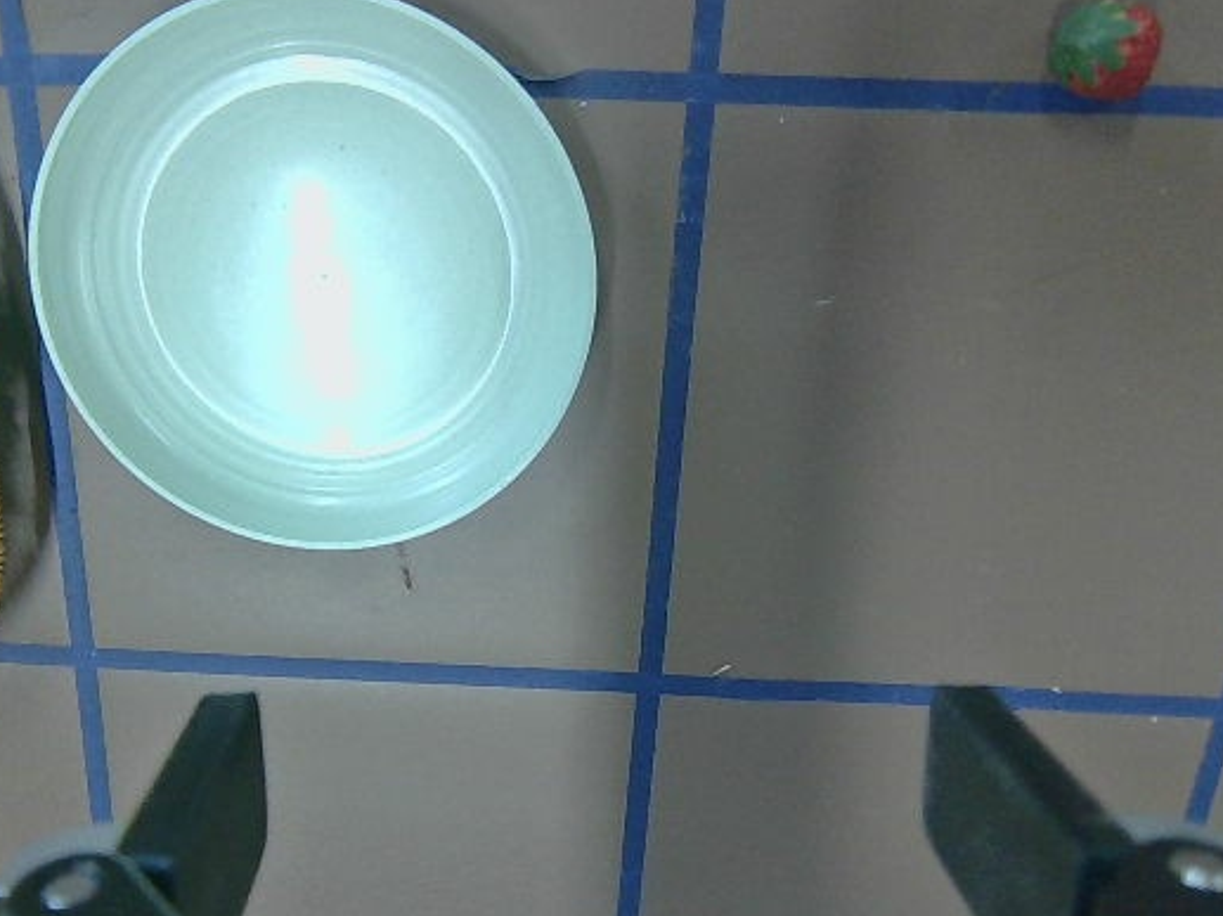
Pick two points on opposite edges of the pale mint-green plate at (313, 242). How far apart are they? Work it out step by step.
Real size ≈ 19.5 cm
Edges: (31, 266), (594, 266)
Size in the image = 594 - 31 = 563 px
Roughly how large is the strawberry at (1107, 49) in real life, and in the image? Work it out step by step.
Real size ≈ 3.1 cm
Edges: (1053, 36), (1154, 61)
Size in the image = sqrt((1154 - 1053)^2 + (61 - 36)^2) = 104 px
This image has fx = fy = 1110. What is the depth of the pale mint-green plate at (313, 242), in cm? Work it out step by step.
Distance = focal length * real size / size in the image = 1110 * 19.5 / 563 = 38.4 cm
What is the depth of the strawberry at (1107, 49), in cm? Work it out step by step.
Distance = focal length * real size / size in the image = 1110 * 3.1 / 104 = 33.1 cm
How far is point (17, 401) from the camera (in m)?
0.428
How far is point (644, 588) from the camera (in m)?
0.445
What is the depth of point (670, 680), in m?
0.460
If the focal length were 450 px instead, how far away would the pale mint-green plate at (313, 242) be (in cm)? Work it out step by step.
Distance = focal length * real size / size in the image = 450 * 19.5 / 563 = 15.6 cm
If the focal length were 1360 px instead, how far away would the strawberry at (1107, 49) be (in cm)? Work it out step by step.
Distance = focal length * real size / size in the image = 1360 * 3.1 / 104 = 40.5 cm
